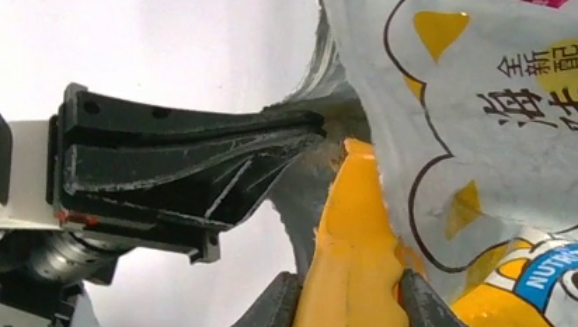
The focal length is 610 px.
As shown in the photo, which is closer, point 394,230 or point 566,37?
point 394,230

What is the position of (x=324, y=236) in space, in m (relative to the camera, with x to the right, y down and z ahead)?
(0.009, 0.018, 0.149)

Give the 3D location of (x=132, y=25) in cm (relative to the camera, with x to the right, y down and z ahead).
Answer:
(-17.6, -15.6, 72.3)

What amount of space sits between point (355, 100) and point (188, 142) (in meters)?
0.090

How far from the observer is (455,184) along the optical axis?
175mm

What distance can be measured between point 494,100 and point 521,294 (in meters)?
0.097

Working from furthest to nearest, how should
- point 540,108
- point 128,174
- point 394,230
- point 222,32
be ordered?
1. point 222,32
2. point 128,174
3. point 540,108
4. point 394,230

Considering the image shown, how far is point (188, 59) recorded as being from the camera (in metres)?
0.747

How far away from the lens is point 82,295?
0.433 meters

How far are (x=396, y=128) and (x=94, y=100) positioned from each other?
19.1 cm

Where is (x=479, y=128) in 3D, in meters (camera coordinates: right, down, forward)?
(0.062, -0.011, 0.194)

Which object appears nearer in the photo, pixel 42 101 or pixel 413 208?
pixel 413 208

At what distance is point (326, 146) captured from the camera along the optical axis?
0.324 m

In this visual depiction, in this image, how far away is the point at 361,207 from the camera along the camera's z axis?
0.539 ft

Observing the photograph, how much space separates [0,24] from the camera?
0.716 meters

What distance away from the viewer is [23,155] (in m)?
0.321

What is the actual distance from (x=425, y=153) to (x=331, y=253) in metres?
0.061

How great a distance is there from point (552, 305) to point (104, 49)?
2.024 ft

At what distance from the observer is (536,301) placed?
0.250 m

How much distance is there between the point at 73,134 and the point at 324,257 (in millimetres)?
220

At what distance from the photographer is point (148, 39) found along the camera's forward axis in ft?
2.404

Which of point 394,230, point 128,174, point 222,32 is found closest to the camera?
point 394,230

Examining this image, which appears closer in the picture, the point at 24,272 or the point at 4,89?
the point at 24,272
